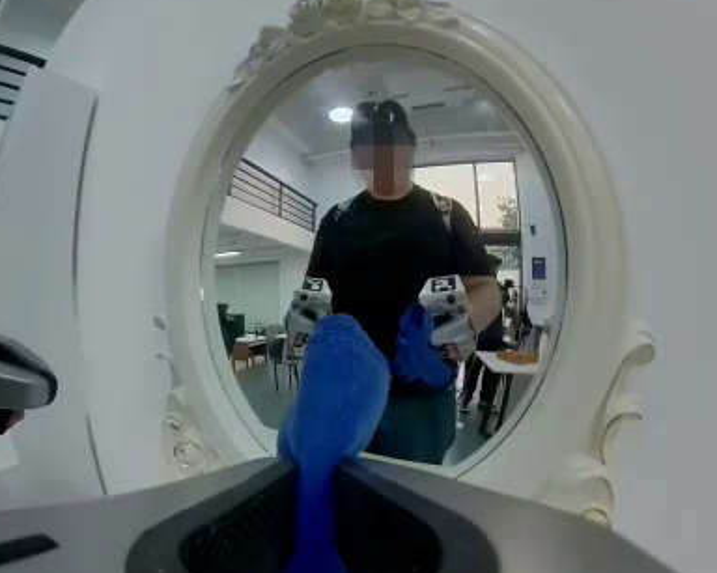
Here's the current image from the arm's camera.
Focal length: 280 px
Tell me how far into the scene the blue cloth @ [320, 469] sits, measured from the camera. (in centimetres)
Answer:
9.0
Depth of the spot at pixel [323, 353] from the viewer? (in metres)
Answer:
0.114
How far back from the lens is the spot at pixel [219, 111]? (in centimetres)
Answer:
34.7
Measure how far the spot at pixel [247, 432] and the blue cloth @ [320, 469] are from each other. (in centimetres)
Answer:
32.5
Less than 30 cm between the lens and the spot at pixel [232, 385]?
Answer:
No
